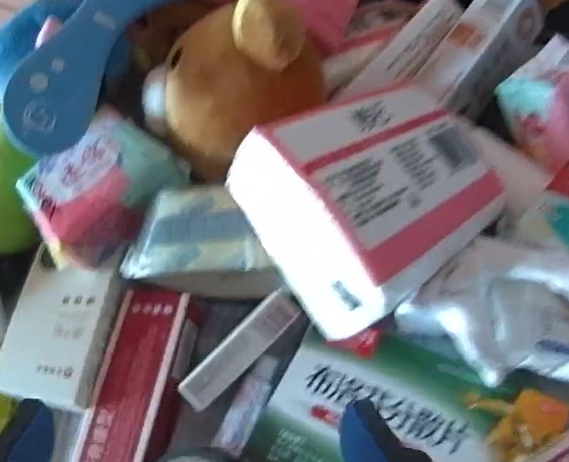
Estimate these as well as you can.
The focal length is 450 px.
The z-distance from the camera to the red box at [125, 412] is 8 inches.
Of the green-and-white medicine box at [315, 442] and the brown bear at [234, 78], the more distant from the viewpoint is the brown bear.
Comparing how far the spot at [166, 133] and the spot at [478, 439] are from the camera, the nearer is the spot at [478, 439].
The actual distance between the green-and-white medicine box at [315, 442] and the red box at [125, 412] is close to 4 inches.
The spot at [445, 57] sits 10 inches from the camera.
The distance between the lens and the spot at [116, 150] is 9 inches.
The camera is separated from the spot at [57, 393] by 8 inches.
